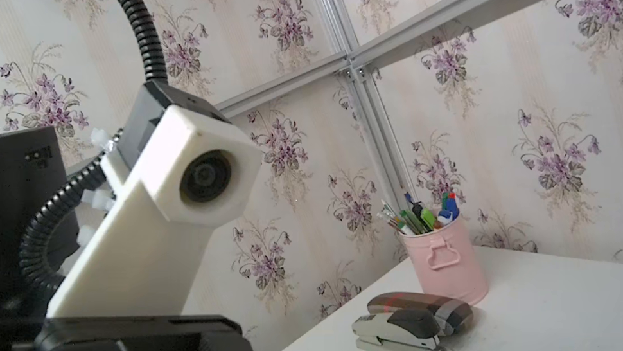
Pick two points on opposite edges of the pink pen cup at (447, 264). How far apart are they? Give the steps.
Real size ≈ 8.5 cm
Opposite edges: (417, 276), (475, 254)
Size in the image = √((475 - 417)² + (276 - 254)²) = 62 px
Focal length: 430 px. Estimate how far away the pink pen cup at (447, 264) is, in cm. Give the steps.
Depth = focal length · real size / size in the image = 430 · 8.5 / 62 = 59.0 cm
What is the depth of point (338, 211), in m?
0.87
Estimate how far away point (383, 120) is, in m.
0.88
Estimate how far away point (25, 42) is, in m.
0.66
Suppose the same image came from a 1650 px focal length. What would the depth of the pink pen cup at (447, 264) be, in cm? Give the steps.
Depth = focal length · real size / size in the image = 1650 · 8.5 / 62 = 226.2 cm
